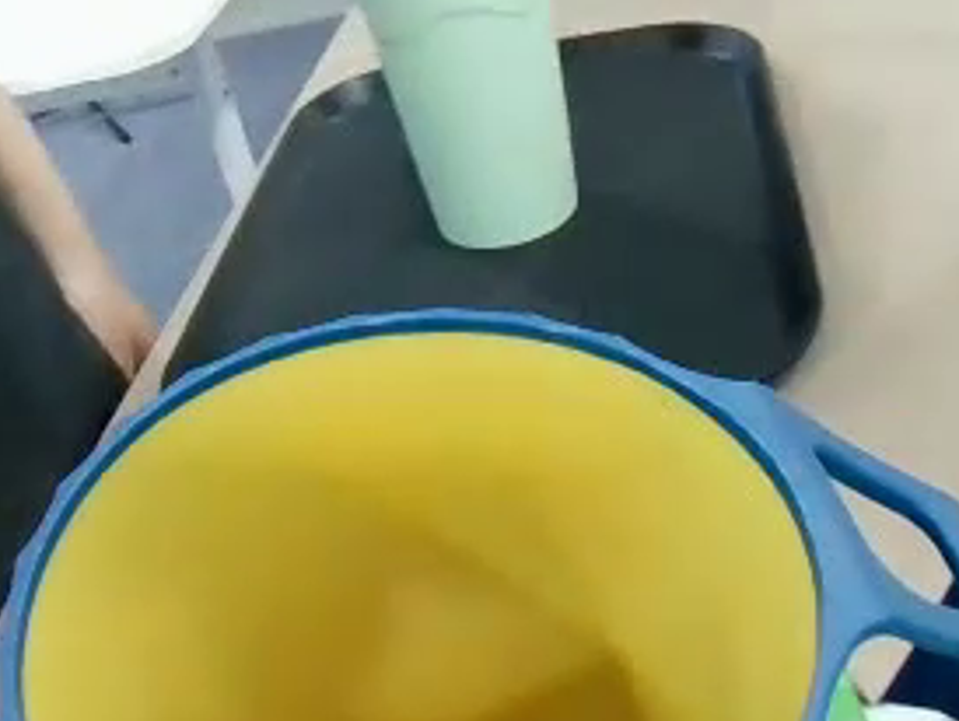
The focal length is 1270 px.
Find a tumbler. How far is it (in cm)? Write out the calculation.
Pixel: (463, 40)
Edges: (387, 81), (549, 25)
Apparent size = √((549 - 387)² + (81 - 25)²) = 171 px
Actual size ≈ 7.2 cm
Distance from the camera = focal length · actual size / apparent size = 1270 · 7.2 / 171 = 53.5 cm
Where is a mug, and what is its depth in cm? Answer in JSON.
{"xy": [439, 673], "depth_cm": 15.7}
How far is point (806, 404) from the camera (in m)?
0.43
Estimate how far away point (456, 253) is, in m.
0.56
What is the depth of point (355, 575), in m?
0.15
